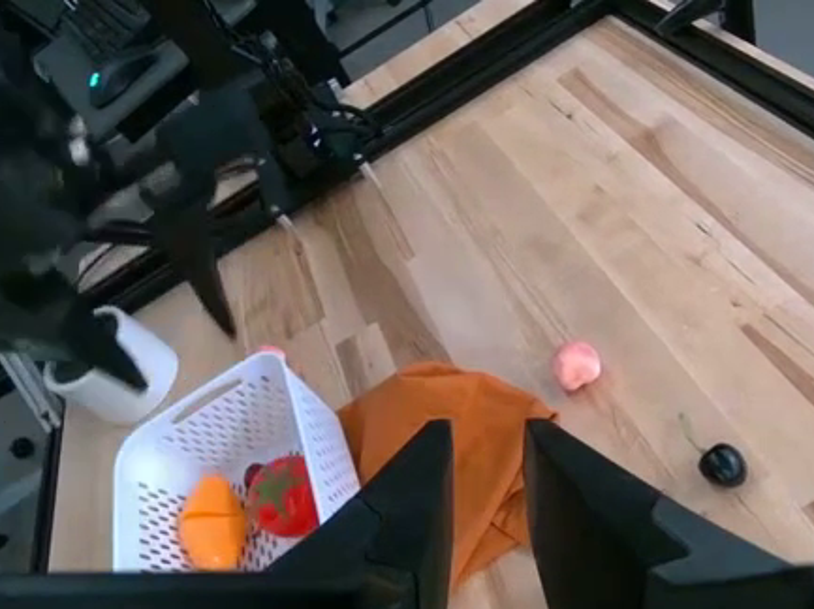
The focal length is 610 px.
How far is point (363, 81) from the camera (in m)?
0.79
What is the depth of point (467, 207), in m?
0.57
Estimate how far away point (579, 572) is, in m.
0.07
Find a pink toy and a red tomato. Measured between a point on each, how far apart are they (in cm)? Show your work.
Pink toy: pixel (578, 359), depth ≈ 41.0 cm
Red tomato: pixel (281, 504), depth ≈ 41.1 cm
Difference across the image ≈ 22.3 cm
Depth difference = 41.1 − 41.0 = 0.1 cm
Total distance = √(difference across the image² + depth difference²) = √(22.3² + 0.1²) = 22.3 cm
